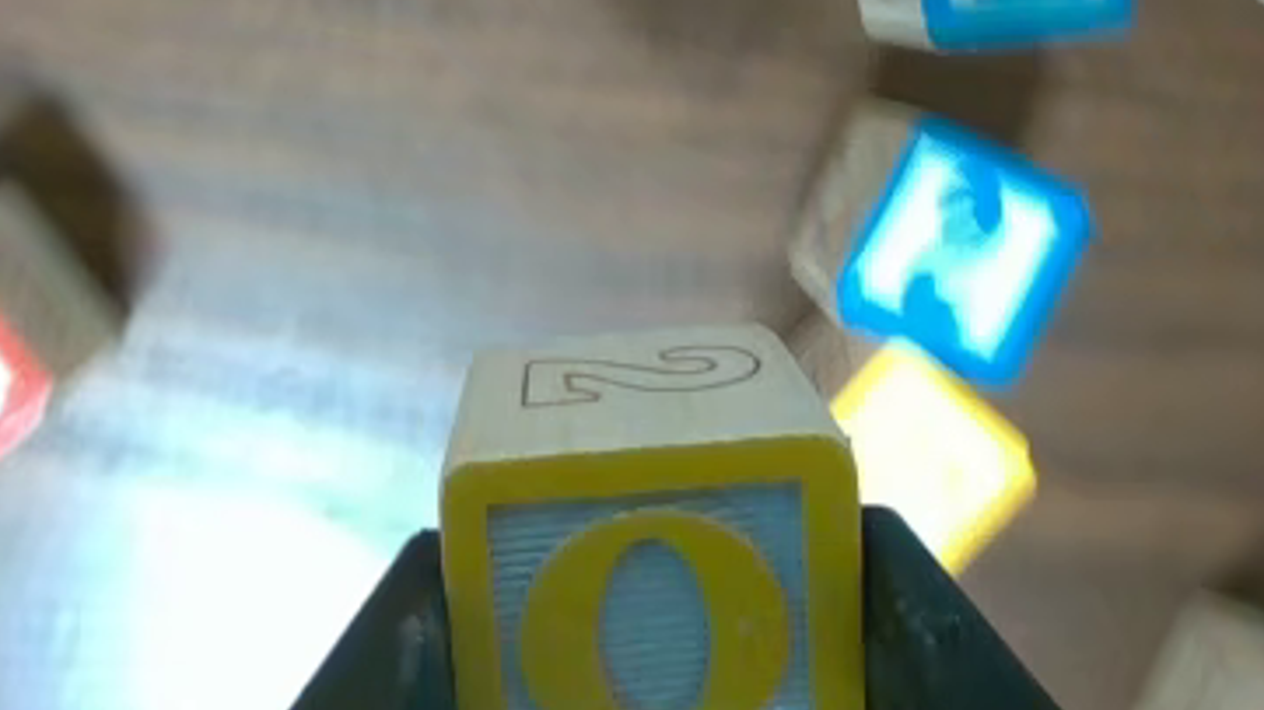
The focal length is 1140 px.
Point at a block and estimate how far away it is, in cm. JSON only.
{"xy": [653, 477], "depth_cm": 8.0}
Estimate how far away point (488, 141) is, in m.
0.18
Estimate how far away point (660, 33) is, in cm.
18.2
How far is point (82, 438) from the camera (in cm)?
18.5
